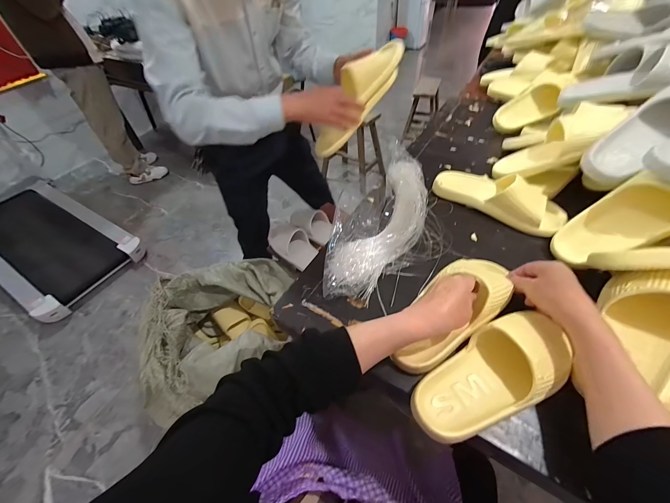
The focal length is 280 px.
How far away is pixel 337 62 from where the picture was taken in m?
0.765

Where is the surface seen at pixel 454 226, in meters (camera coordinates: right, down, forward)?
(0.244, -0.051, 0.580)

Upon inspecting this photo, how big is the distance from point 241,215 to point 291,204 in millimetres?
1047

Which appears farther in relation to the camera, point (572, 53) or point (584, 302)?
point (572, 53)

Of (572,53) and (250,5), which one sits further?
(572,53)

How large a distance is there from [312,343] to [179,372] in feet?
1.929

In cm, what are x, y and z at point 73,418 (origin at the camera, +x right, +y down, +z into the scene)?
(-111.3, 71.2, 120.9)

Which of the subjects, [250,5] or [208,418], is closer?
[208,418]

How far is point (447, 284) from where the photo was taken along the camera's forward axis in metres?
0.377

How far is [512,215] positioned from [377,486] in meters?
0.576

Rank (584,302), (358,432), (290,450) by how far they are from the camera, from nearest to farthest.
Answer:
(584,302)
(290,450)
(358,432)

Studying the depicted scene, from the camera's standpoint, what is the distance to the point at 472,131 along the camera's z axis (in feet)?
2.758

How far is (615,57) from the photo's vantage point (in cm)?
72.0

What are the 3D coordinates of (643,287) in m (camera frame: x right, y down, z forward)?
(0.403, 0.047, 0.372)

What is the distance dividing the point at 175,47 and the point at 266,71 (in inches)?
10.22

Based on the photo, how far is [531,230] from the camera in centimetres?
54.3

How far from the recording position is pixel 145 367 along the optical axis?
2.495 feet

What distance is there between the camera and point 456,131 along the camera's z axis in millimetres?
847

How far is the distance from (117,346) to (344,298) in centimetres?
148.5

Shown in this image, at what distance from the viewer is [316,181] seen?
1360mm

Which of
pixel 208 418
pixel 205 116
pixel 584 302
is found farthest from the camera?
pixel 205 116

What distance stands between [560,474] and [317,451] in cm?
43.2

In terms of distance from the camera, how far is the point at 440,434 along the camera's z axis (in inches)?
13.14
